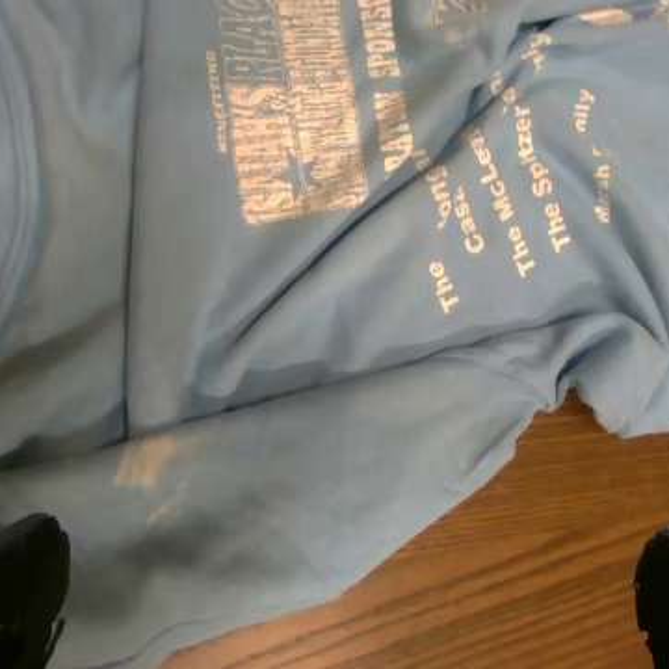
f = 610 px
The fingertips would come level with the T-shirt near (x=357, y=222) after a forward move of 0.17 m.
